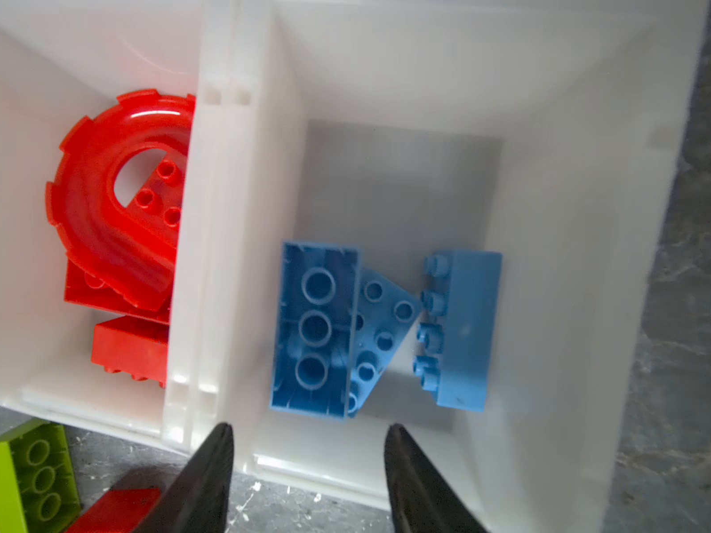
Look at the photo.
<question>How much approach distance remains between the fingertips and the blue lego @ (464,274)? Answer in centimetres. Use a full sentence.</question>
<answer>In the gripper's forward direction, the gap from the tips to the blue lego @ (464,274) measures 4.7 centimetres.</answer>
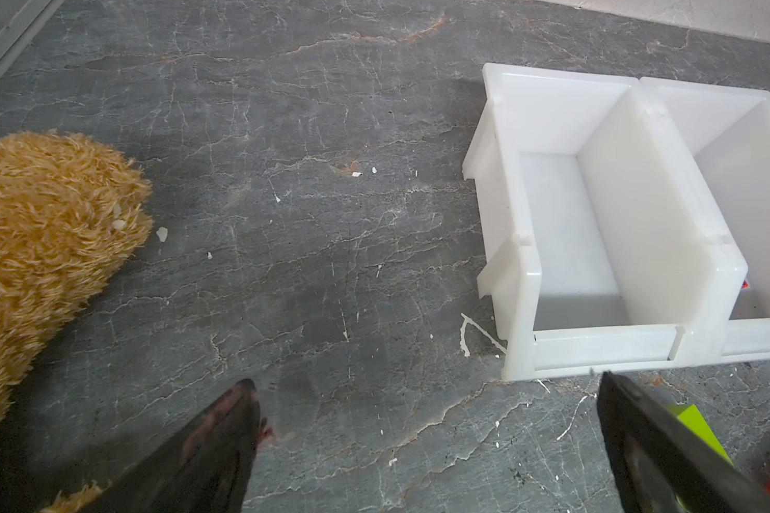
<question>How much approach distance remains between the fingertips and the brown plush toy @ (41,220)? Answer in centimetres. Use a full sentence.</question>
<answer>In the gripper's forward direction, the gap from the tips to the brown plush toy @ (41,220) measures 6.2 centimetres.</answer>
